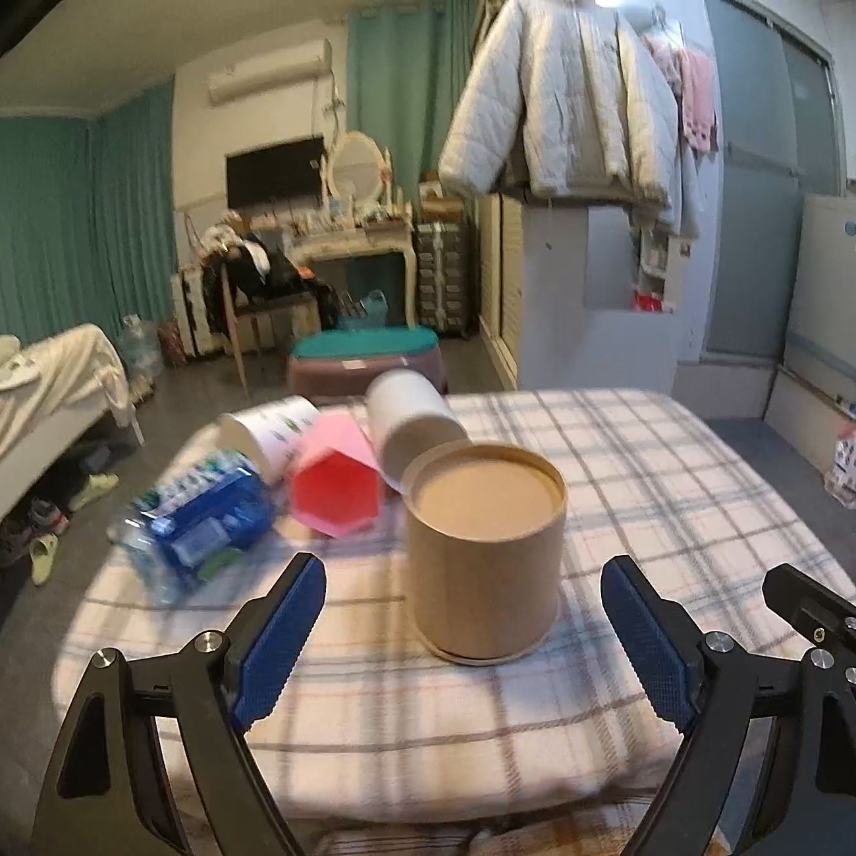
The white cup seen at (409, 417) lies at roughly 28 cm from the camera.
The brown paper cup seen at (486, 509) is approximately 7 cm in width.
The camera depth at the brown paper cup seen at (486, 509) is 17 cm.
